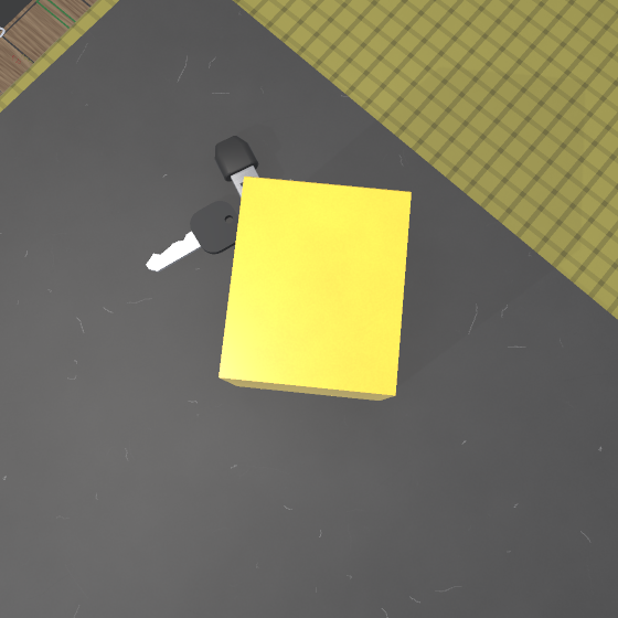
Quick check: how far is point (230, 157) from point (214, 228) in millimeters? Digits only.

34

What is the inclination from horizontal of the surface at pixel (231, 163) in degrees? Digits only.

1

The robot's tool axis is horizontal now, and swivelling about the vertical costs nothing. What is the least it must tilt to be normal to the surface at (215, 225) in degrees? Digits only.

90

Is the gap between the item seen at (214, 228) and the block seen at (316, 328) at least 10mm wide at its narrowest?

No.

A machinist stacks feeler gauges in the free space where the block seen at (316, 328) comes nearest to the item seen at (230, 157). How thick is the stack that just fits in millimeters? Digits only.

12

